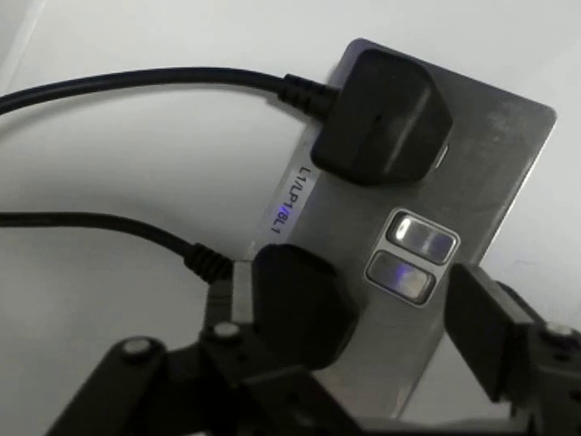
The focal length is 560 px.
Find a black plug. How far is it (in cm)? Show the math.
Location: (377, 147)
Edge pixels: (362, 185), (414, 61)
Size in pixels = sqrt((414 - 362)^2 + (185 - 61)^2) = 134 px
True size: about 4.8 cm
Distance from the camera = focal length * true size / size in pixels = 560 * 4.8 / 134 = 20.1 cm
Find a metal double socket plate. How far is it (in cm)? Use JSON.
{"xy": [330, 216], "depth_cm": 23.2}
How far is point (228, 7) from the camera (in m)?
0.255
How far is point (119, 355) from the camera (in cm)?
11.4
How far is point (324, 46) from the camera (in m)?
0.239
